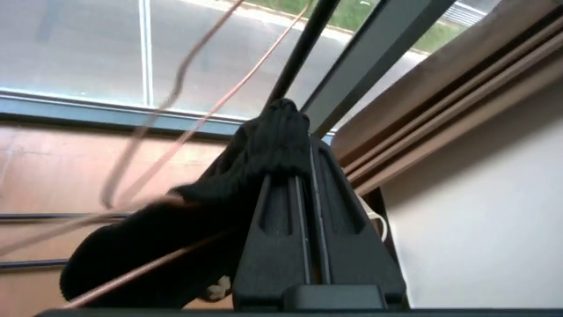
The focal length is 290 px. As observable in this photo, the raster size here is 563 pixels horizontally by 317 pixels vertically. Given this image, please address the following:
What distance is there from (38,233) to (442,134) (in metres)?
1.509

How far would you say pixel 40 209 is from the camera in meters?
1.033

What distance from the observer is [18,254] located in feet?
3.140

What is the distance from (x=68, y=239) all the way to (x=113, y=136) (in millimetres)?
455

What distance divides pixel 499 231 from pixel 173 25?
136.4 centimetres

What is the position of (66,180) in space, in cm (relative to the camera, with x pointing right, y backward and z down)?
(-84.0, -110.6, 8.5)

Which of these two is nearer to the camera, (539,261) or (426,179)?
(539,261)

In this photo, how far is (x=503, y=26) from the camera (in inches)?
31.53

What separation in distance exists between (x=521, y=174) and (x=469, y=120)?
0.247 m

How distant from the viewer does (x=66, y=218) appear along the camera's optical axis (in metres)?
1.049

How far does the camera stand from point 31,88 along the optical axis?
1150mm

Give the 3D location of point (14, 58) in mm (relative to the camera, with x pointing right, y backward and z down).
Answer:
(-965, -1021, -366)

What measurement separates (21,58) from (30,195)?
1.642 ft

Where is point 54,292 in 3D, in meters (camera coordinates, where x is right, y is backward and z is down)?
(-0.758, -0.945, 0.449)

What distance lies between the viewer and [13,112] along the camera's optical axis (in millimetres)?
1106

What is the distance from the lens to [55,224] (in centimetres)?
103.2

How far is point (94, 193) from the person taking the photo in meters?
1.124

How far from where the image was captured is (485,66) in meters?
0.880

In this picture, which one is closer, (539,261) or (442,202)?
(539,261)

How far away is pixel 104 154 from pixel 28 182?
269 mm
